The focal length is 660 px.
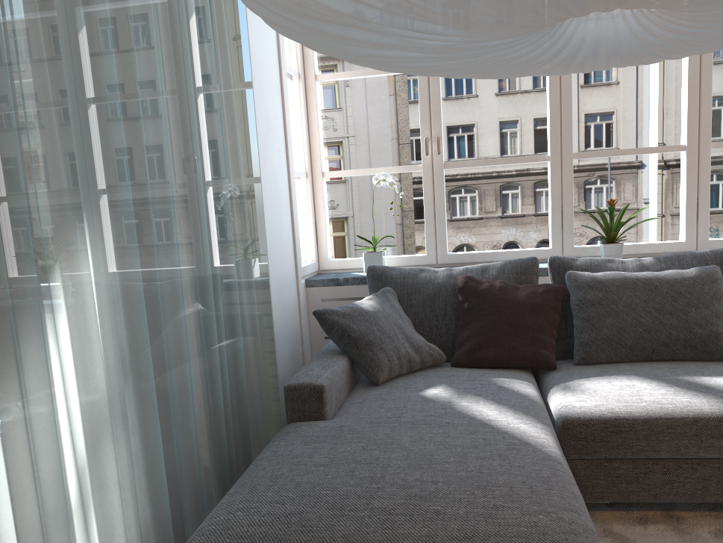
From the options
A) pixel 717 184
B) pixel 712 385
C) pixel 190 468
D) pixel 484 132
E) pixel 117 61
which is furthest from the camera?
pixel 484 132

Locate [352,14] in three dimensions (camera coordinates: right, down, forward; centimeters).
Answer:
(-2, -44, 117)

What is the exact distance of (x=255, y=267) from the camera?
276 centimetres

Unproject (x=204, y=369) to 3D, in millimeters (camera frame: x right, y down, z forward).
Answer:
(-522, 324, 2171)

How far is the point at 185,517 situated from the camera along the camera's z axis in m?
1.96

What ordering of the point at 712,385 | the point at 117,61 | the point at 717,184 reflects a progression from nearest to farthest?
the point at 117,61, the point at 712,385, the point at 717,184

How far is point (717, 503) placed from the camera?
92.9 inches

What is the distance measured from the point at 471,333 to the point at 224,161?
4.21 feet

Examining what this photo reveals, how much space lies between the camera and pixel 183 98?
2161 millimetres

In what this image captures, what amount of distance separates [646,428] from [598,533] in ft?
1.30

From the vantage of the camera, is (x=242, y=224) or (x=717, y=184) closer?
(x=242, y=224)

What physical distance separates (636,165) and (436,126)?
176ft

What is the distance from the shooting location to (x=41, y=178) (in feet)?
4.63

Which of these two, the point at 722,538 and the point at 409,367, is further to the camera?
the point at 409,367

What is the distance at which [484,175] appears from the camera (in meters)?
58.4

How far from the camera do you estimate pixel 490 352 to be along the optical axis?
112 inches

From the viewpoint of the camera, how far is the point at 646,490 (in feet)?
7.20

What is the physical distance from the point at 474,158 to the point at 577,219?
1043 centimetres

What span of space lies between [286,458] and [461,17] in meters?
1.32

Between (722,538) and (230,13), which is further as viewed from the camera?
(230,13)

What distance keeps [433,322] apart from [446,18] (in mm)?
2030

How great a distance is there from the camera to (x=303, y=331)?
11.2ft

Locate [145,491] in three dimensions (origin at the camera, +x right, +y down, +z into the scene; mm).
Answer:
(-582, 591, 1739)
